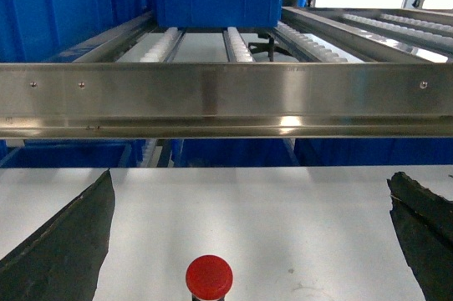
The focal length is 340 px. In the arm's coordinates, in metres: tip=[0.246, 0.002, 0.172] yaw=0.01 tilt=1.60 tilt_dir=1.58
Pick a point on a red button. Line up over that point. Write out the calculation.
Red button: pixel (210, 277)
Going straight down, the gripper lands: below the image
Offset right in the image: about -0.018 m
Offset up in the image: about 0.097 m
Image right, in the arm's axes = (cos(yaw), sin(yaw)) = (cos(0.01), sin(0.01)) = (1.000, 0.010)
Image up, in the arm's axes = (-sin(yaw), cos(yaw)) = (-0.010, 1.000)
Move = offset right * image right + offset up * image up = -0.018 * (1.000, 0.010) + 0.097 * (-0.010, 1.000) = (-0.019, 0.097) m
Goal = tip + move = (0.246, 0.002) + (-0.019, 0.097) = (0.227, 0.099) m
Distance to move = sqrt((-0.019)^2 + 0.097^2) = 0.099 m
Lined up before moving (within 0.02 m)? 0.099 >= 0.02, so no
